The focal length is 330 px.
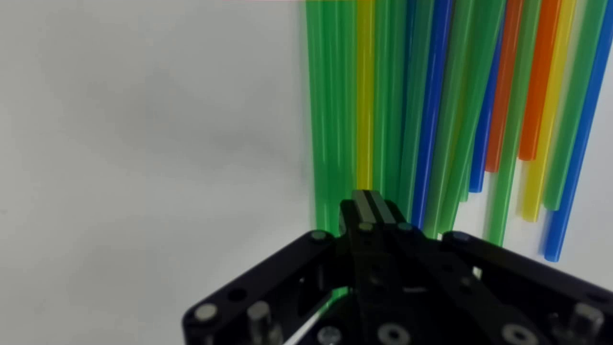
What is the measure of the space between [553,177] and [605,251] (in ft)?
0.258

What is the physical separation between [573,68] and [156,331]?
278 millimetres

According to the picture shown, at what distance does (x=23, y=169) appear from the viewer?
6.28 inches

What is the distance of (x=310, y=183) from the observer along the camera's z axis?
0.179m

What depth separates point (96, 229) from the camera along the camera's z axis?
17.4 centimetres

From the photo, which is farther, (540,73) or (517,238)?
(517,238)

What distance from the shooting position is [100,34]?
0.145 m

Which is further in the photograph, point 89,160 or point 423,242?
point 89,160

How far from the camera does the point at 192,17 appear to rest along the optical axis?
146 millimetres

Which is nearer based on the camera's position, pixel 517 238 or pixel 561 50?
pixel 561 50

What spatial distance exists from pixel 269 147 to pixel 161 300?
112 mm

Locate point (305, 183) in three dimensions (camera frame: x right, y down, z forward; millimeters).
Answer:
(2, 6, 179)

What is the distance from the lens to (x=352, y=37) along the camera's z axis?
155 mm

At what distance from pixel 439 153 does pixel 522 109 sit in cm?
5.1

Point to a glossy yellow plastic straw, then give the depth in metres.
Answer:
[365,96], 0.164 metres

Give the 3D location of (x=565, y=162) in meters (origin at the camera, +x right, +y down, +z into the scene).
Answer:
(0.152, -0.006, 0.189)

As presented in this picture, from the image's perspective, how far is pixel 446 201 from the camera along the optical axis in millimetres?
187

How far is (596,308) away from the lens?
0.285 feet
